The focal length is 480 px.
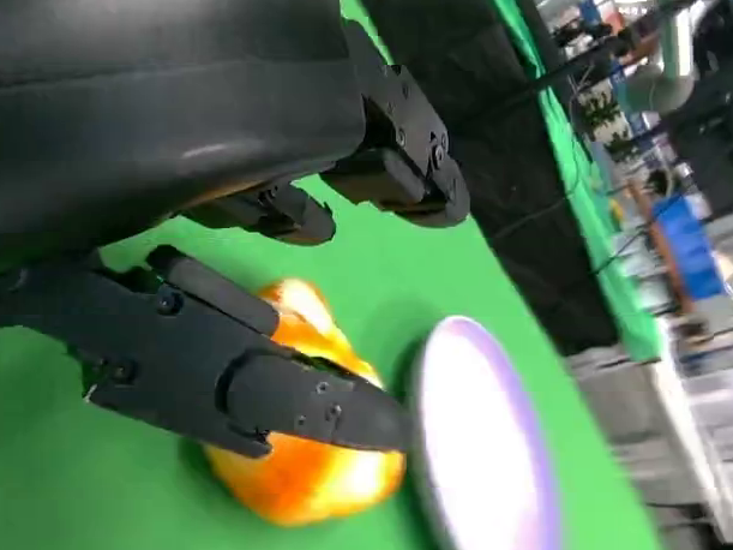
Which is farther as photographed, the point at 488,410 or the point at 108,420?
the point at 488,410

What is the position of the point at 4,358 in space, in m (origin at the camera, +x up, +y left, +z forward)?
(-0.024, 0.105, 0.137)

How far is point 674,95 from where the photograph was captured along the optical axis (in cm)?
135.7

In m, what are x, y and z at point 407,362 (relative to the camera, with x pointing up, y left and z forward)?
(-0.058, -0.027, 0.315)

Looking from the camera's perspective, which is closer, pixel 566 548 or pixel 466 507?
pixel 466 507

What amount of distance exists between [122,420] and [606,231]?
1.03 m

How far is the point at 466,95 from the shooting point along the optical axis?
89.5cm

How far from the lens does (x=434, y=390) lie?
1.060 ft

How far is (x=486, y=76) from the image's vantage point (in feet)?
2.84

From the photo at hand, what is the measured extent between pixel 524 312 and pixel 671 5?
0.56 metres

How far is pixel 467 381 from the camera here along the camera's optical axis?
36.8cm

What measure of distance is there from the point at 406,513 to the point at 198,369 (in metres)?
0.21

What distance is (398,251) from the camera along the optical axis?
0.37m

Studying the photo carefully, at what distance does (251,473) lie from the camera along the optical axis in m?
0.16

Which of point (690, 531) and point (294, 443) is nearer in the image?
point (294, 443)

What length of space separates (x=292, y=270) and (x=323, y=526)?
0.13 m

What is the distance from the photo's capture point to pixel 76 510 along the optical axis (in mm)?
136
